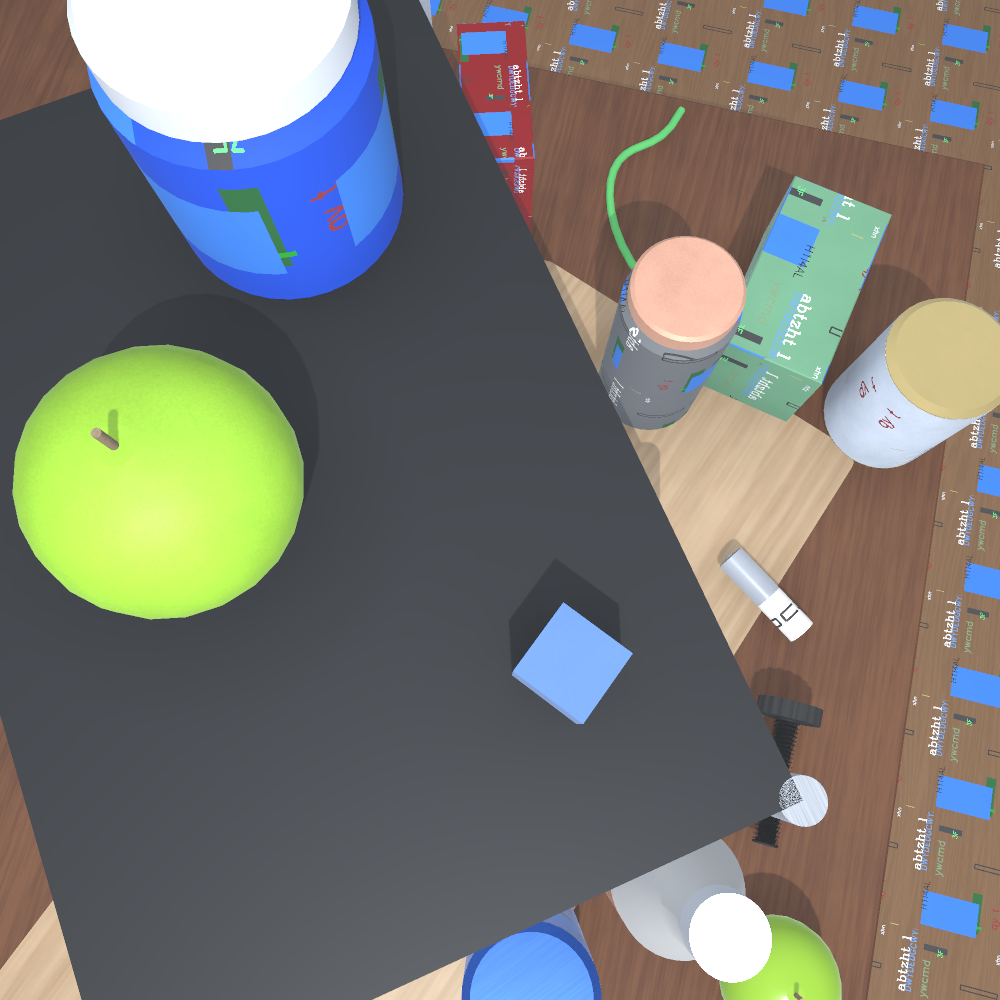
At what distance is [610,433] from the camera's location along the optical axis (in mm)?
297

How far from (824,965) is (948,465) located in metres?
1.17

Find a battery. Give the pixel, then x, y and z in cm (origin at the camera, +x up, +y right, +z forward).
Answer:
(766,594), at (-6.0, 16.8, 57.1)

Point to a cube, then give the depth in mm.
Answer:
[571, 664], 255 mm

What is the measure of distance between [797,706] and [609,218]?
14.11 inches

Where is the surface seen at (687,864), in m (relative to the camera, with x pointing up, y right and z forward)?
(-0.156, 0.080, 0.386)

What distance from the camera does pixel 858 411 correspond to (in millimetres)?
562

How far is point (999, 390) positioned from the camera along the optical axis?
506 millimetres

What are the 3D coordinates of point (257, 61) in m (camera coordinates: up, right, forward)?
(0.105, -0.058, 0.215)

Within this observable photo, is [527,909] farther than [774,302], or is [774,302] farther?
[774,302]

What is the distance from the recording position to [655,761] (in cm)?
27.3

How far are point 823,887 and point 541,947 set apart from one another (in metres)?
0.21

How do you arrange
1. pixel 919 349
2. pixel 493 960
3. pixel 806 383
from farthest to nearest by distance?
1. pixel 806 383
2. pixel 919 349
3. pixel 493 960

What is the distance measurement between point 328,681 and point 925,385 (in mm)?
389

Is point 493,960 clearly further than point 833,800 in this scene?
No

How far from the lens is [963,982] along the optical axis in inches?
50.67

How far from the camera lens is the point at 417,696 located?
27.7 cm

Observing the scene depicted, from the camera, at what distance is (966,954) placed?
4.251ft

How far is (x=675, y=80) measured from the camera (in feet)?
5.38
